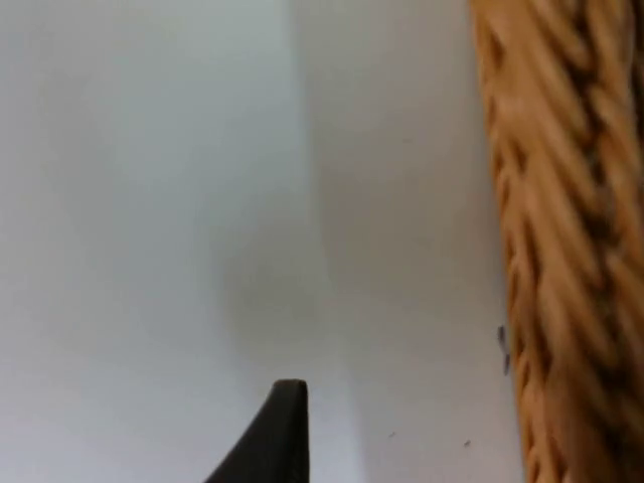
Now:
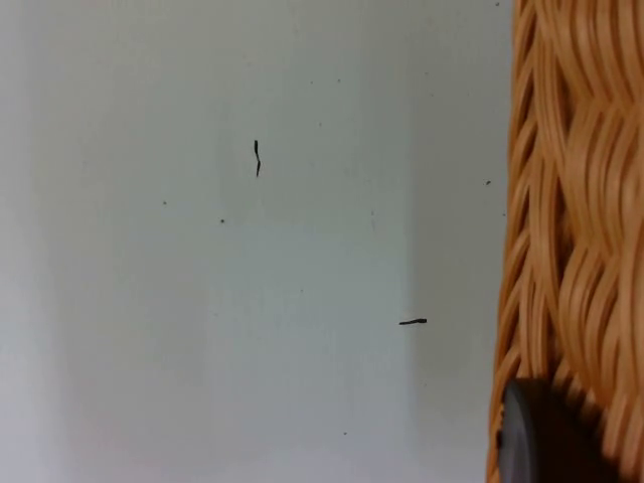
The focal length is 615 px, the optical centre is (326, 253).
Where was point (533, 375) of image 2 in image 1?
moved
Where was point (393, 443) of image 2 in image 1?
out of view
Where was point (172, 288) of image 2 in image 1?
out of view
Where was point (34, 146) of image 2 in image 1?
[234, 392]
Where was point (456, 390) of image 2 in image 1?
out of view
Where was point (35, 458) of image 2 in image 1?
out of view
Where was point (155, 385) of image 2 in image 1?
out of view
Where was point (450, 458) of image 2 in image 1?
out of view
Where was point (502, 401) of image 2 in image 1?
on the gripper
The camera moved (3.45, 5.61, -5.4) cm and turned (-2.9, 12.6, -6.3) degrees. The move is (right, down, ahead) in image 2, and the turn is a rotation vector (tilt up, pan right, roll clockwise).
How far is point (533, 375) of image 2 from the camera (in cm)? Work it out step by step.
Same point in image 1: it moved, so can't triangulate
Depth ≈ 12.3 cm
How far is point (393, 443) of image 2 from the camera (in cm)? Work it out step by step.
Same point in image 1: out of view, so can't triangulate
Depth ≈ 26.6 cm
